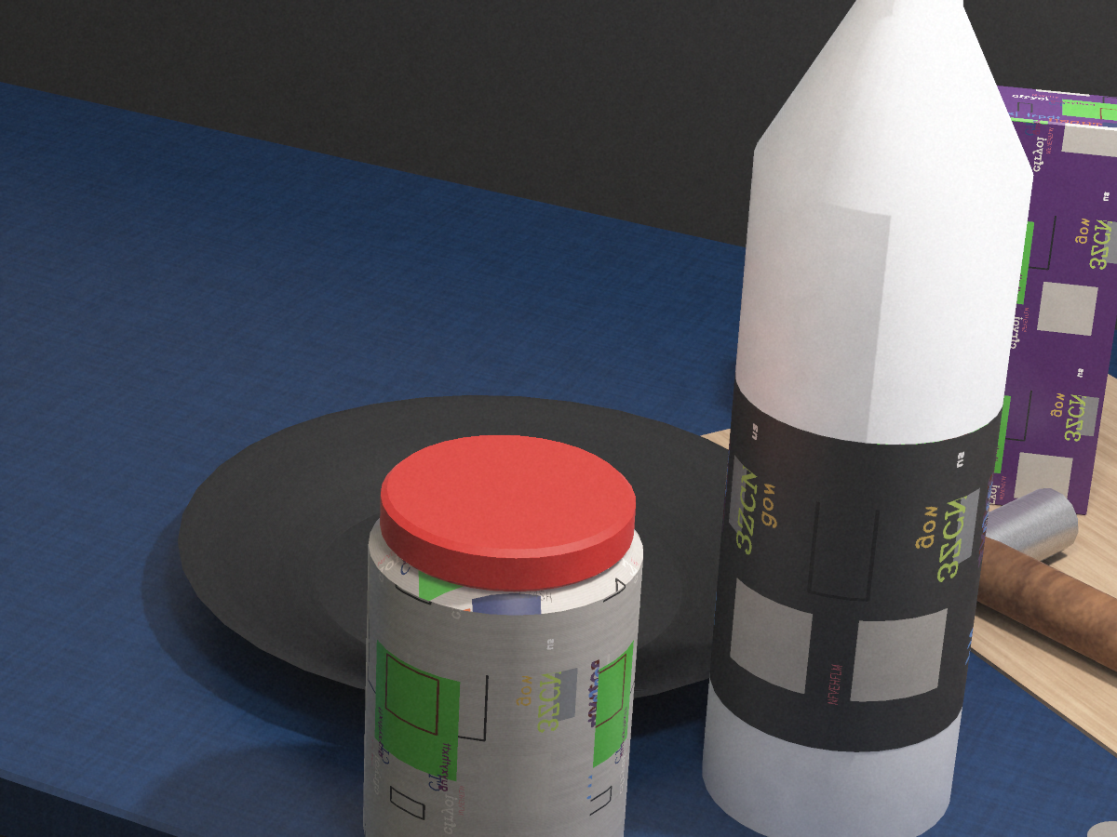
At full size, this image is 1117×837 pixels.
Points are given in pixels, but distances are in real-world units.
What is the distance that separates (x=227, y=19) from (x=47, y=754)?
76.0cm

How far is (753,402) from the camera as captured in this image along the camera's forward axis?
0.880m

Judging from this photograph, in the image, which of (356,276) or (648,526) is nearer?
(648,526)

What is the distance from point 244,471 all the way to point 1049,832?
1.181 ft

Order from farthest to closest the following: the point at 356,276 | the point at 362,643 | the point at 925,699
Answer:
the point at 356,276
the point at 362,643
the point at 925,699

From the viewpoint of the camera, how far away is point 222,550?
3.468ft

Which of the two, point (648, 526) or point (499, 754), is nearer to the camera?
point (499, 754)

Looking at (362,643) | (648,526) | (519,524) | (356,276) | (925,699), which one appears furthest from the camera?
(356,276)

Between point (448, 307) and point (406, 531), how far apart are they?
48.1cm

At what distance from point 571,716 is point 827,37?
69.0 centimetres

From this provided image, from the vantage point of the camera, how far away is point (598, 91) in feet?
5.049

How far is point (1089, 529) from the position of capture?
1.140m

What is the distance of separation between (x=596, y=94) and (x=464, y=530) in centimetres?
73.5

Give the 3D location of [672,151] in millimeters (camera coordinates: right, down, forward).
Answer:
(64, -150, 1533)

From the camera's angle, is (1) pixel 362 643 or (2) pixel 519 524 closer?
(2) pixel 519 524

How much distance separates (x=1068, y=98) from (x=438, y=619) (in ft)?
1.334

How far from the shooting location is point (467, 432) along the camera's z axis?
1.161 metres

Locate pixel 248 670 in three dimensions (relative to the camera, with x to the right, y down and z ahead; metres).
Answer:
(-0.115, 0.093, 1.014)

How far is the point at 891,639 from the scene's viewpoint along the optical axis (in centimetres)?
89.2

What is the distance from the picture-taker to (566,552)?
2.739 feet

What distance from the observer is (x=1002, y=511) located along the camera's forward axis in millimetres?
1095

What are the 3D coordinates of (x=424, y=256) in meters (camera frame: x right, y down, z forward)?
(-0.067, -0.081, 1.371)

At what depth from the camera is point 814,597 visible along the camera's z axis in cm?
88.8
